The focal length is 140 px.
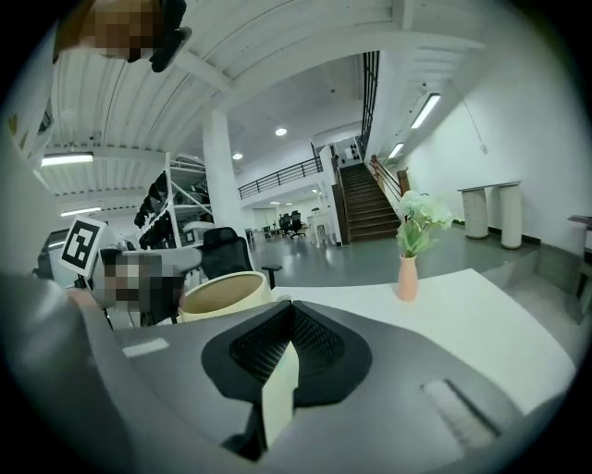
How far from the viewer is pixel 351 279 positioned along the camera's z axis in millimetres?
1523

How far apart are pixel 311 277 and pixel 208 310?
1.705 m

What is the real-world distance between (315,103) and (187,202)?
583.9 centimetres

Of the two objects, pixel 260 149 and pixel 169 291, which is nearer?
pixel 169 291

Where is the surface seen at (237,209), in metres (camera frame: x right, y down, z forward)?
(-0.649, -0.264, 1.522)

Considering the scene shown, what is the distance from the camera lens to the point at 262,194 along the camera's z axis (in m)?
6.701

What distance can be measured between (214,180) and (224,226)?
51.9 centimetres

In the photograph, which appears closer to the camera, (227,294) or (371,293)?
(227,294)

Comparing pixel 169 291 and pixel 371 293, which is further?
pixel 371 293

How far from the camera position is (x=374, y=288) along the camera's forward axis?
1.374 ft

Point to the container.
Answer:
(222, 291)

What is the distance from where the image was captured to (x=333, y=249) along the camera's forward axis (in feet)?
9.159

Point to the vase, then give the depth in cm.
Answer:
[407, 275], 30.1 cm

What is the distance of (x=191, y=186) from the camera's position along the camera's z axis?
1.301m

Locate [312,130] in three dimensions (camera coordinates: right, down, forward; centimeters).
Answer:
(82.5, -470.2, 554.2)

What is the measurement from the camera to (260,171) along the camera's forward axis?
6818mm

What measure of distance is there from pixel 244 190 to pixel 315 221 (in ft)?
18.239

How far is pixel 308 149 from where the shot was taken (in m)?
6.276

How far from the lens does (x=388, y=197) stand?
3.172 m
